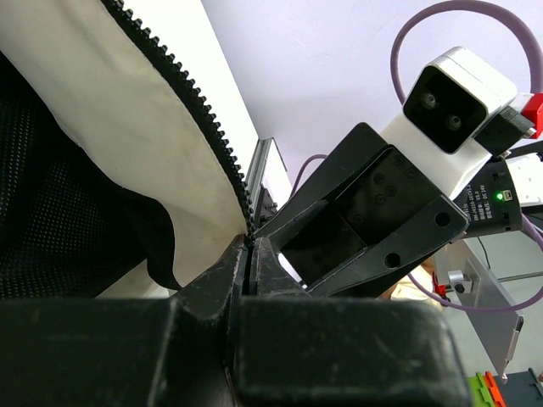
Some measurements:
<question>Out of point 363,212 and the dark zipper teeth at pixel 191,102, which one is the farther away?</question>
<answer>Of point 363,212 and the dark zipper teeth at pixel 191,102, the one farther from the camera is point 363,212.</answer>
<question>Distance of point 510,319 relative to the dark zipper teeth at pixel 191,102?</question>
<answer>Point 510,319 lies at a distance from the dark zipper teeth at pixel 191,102 of about 73 cm.</answer>
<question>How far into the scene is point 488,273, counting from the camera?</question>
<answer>From the lens, point 488,273 is about 65 cm away.</answer>
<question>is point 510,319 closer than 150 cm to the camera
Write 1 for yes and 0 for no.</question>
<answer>1</answer>
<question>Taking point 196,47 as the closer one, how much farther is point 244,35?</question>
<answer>Point 244,35 is more remote from the camera than point 196,47 by 13 cm.</answer>
